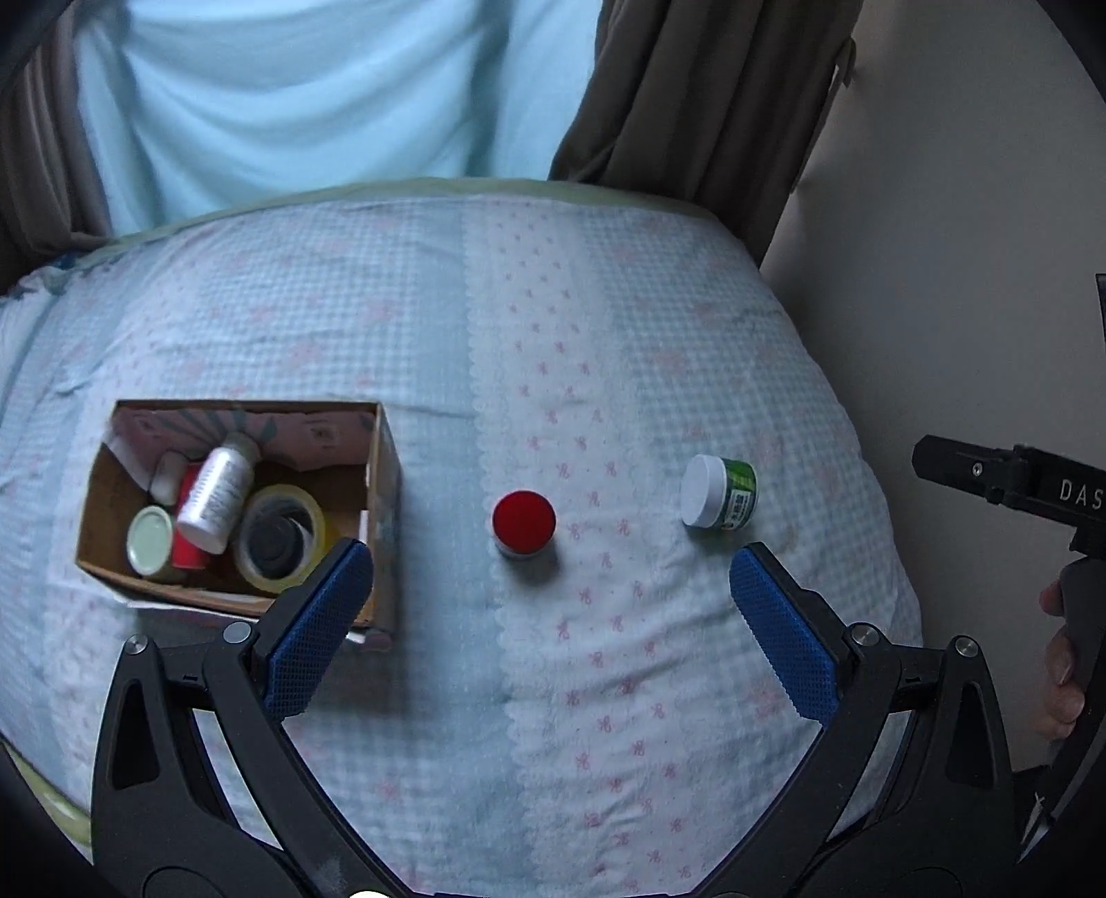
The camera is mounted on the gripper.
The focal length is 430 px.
Which is nearer the left edge of the frame, the green-labelled jar at (719, 492) or the red-capped jar at (524, 520)? Answer: the red-capped jar
Which way, right or left, should the green-labelled jar at (719, 492) be pushed, as seen from the camera, to bring it to the middle of the picture? Answer: left
